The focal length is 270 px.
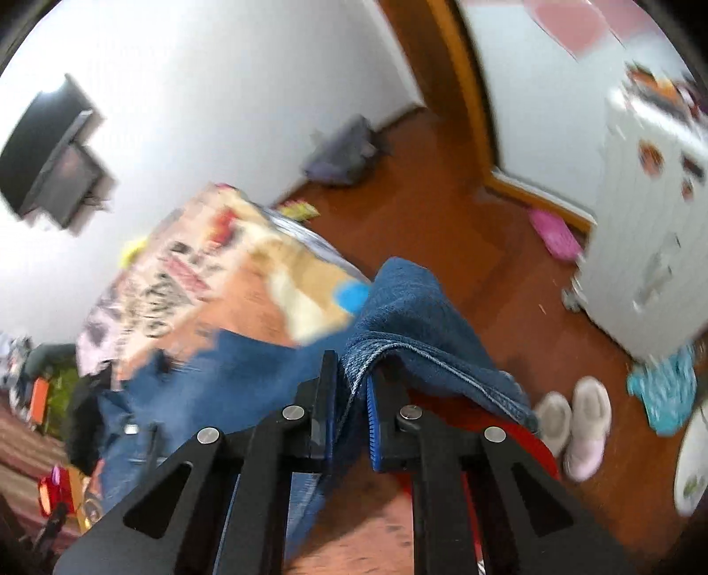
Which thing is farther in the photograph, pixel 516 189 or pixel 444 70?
pixel 444 70

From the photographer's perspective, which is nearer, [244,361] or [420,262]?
[244,361]

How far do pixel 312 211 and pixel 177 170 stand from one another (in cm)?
79.3

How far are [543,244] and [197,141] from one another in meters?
1.64

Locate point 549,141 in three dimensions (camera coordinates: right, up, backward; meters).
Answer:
(0.639, 0.470, -0.576)

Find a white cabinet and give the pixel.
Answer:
[650, 212]

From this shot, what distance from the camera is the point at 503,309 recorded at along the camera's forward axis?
0.73 meters

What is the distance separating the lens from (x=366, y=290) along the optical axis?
0.32 m

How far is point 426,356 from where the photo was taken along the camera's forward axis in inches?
4.33

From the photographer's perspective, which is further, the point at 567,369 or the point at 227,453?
the point at 567,369

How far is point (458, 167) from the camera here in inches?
46.18

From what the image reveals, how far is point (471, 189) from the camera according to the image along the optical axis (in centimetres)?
106.0

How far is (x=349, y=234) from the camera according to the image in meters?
1.22

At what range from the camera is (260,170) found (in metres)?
1.43

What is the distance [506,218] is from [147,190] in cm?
170.8

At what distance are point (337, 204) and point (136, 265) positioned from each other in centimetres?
102.2

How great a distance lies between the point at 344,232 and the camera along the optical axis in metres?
1.24

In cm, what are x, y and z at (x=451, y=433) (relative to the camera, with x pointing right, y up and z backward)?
(2.9, -3.9, -6.4)
